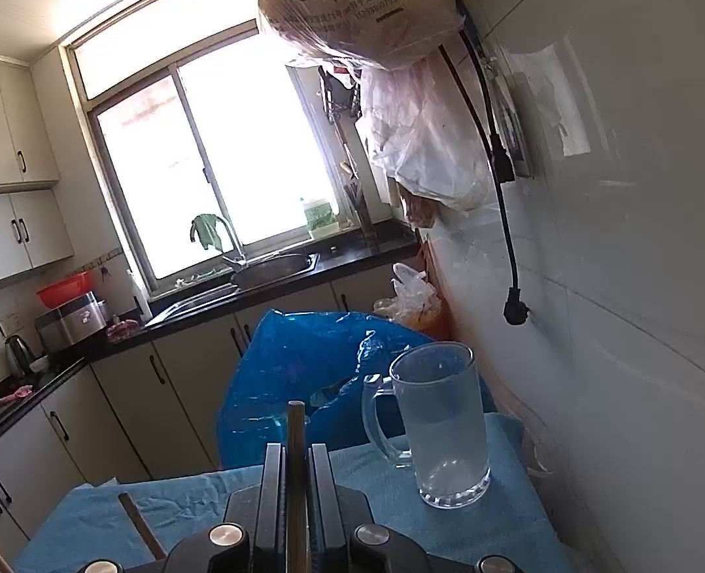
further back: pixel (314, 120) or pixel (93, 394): pixel (314, 120)
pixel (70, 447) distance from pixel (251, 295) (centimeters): 93
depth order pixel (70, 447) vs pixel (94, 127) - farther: pixel (94, 127)
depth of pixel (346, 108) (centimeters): 161
